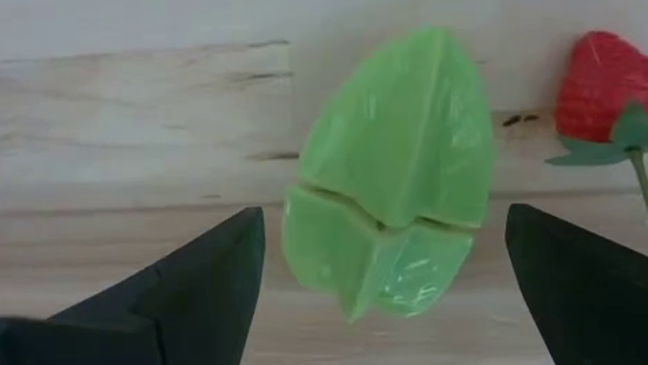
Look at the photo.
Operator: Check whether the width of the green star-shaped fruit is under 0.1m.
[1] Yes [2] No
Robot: [1] Yes
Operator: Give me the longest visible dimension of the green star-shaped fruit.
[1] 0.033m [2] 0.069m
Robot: [2] 0.069m
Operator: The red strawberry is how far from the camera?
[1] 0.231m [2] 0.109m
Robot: [2] 0.109m
